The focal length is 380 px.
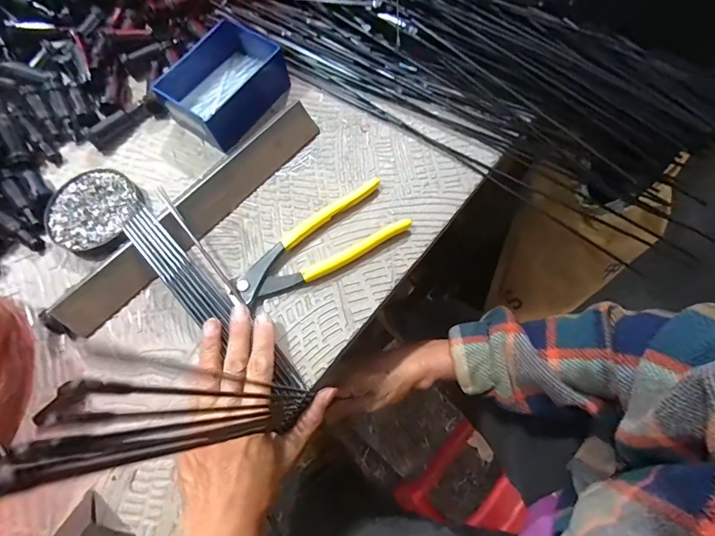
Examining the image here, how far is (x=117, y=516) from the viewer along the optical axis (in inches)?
11.12

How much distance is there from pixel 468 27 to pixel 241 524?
45.8cm

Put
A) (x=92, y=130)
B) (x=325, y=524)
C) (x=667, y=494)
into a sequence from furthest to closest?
(x=325, y=524) > (x=92, y=130) > (x=667, y=494)

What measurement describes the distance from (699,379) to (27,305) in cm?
51.2

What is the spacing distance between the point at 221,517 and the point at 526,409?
274 millimetres

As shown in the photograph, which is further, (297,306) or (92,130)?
(92,130)

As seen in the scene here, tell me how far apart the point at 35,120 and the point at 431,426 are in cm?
98.9

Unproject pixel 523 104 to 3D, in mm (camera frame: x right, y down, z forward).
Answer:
(160, -157, 371)

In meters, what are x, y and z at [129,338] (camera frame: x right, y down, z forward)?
(-0.194, 0.060, 0.328)

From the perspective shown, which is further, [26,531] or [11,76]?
[11,76]

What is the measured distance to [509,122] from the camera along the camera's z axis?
37.5 centimetres

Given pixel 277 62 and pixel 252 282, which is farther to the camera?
pixel 277 62

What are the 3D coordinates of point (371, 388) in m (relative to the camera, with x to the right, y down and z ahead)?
(0.014, 0.116, 0.370)

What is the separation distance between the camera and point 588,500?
30.1 cm

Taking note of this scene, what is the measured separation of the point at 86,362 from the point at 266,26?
38.4 cm

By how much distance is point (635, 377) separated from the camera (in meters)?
0.295

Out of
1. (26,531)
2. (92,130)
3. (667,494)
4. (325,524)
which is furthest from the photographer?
(325,524)

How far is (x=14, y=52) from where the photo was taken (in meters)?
0.426

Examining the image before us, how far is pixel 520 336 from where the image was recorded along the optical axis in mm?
355

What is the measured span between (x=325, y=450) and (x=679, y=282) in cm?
87.4

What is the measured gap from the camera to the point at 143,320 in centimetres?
33.3

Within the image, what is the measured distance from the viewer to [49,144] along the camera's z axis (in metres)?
0.398

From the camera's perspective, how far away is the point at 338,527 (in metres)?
0.545
